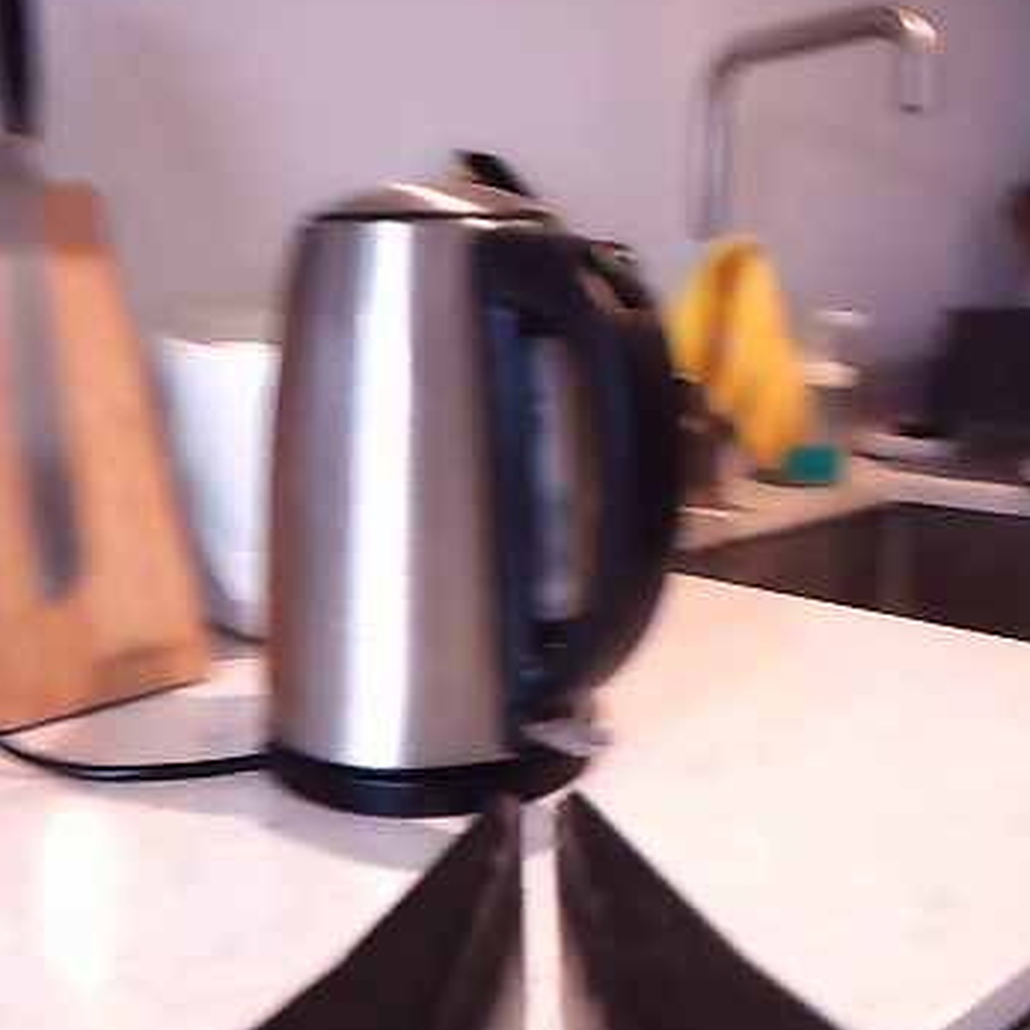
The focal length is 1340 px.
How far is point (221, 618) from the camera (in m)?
0.80
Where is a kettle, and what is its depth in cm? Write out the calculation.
Position in the image: (428, 678)
Endpoints: (271, 500), (678, 500)
Span in the image = 678 - 271 = 407 px
Real span ≈ 16.6 cm
Depth = focal length × real span / span in the image = 1340 × 16.6 / 407 = 54.7 cm
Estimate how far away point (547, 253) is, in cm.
49.2
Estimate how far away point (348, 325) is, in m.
0.51
